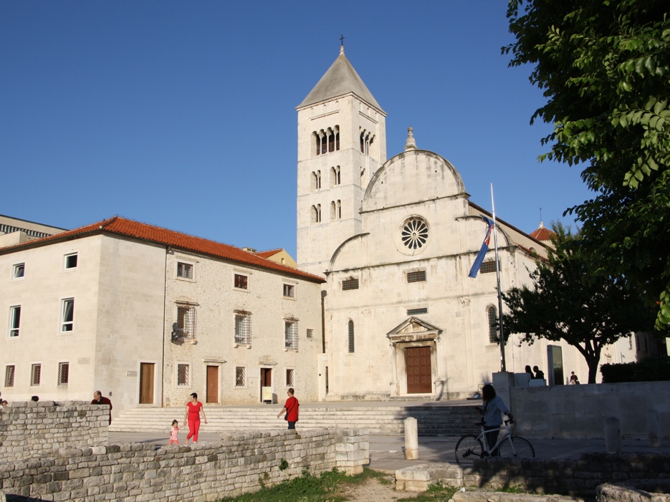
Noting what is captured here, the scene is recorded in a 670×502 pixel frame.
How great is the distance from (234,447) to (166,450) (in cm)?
168

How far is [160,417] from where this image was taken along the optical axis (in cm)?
2895

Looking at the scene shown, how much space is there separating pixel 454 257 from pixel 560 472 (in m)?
24.8

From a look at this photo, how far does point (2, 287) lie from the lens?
113ft

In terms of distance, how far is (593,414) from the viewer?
19.6 metres

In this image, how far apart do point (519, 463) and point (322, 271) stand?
1882 inches

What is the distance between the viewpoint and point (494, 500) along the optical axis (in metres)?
10.4

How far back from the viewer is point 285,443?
13.6 metres

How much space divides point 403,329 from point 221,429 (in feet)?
45.3

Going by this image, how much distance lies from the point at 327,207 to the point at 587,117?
52.2 meters

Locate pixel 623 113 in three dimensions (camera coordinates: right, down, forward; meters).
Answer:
(3.70, -1.77, 8.20)

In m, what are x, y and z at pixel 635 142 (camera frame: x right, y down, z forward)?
(3.98, -1.44, 8.43)

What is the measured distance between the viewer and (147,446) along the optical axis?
10671mm

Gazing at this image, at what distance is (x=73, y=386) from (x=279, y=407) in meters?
9.53

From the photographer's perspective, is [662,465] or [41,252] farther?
[41,252]

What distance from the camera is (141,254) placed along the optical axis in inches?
1287

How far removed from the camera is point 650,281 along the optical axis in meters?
9.14

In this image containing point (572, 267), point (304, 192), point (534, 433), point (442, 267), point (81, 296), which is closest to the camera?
point (534, 433)

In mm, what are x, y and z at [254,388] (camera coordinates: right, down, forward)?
(-4698, 8058, 37610)

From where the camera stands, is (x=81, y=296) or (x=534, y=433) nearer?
(x=534, y=433)

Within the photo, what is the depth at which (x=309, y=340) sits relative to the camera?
42.5 meters

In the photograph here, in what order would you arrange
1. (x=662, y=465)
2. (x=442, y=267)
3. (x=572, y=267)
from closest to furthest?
(x=662, y=465) → (x=572, y=267) → (x=442, y=267)

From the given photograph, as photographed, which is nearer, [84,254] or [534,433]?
[534,433]
